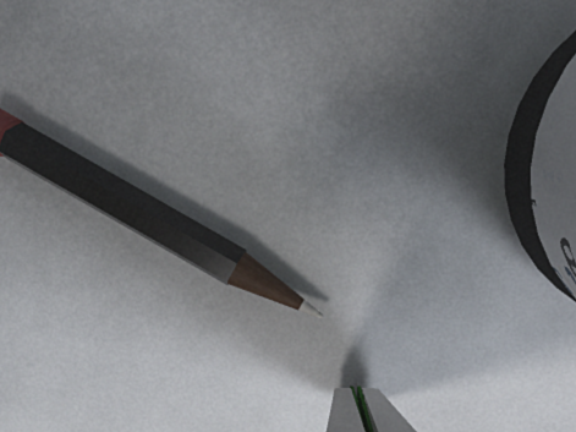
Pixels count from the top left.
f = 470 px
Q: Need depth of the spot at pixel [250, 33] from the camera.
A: 9.7 centimetres.
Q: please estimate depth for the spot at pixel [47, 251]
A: 11.2 centimetres.
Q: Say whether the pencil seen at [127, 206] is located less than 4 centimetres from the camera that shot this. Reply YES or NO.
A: NO.
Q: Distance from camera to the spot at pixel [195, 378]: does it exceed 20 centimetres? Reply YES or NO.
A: NO.
